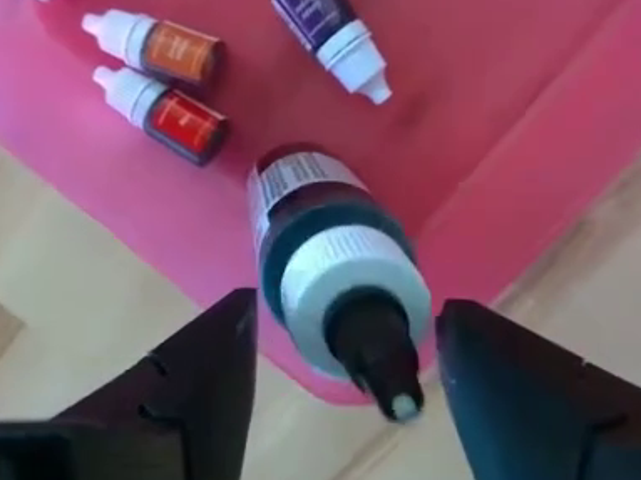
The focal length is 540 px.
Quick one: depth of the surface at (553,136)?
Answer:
I'd say 18.1 centimeters.
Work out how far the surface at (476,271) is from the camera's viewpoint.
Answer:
The surface at (476,271) sits about 19.6 centimeters away.
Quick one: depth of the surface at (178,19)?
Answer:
Roughly 18.4 centimeters.
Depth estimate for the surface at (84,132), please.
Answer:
It's about 17.4 centimeters away.
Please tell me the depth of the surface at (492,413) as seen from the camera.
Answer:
The depth is 8.4 centimeters.
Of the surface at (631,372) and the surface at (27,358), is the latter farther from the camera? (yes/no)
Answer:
yes
